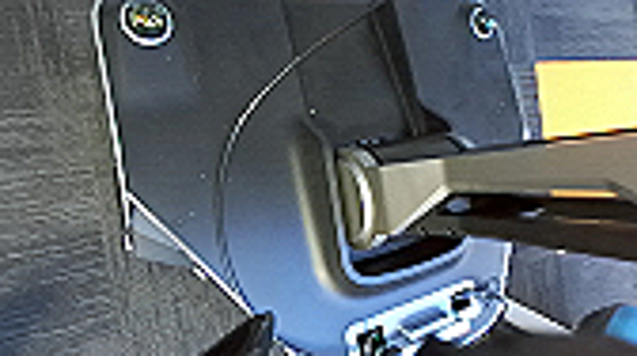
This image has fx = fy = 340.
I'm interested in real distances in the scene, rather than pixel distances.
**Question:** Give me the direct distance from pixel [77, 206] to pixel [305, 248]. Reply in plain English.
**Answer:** Pixel [77, 206] and pixel [305, 248] are 435 millimetres apart.

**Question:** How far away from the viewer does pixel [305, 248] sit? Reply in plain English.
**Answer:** As far as I can tell, pixel [305, 248] is 423 millimetres from the camera.

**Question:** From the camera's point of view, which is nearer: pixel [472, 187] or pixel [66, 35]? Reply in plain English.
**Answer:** Comparing how far pixel [472, 187] and pixel [66, 35] are from the camera, the nearer is pixel [472, 187].

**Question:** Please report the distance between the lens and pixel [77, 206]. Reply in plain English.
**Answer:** The camera sees pixel [77, 206] at a depth of 588 millimetres.

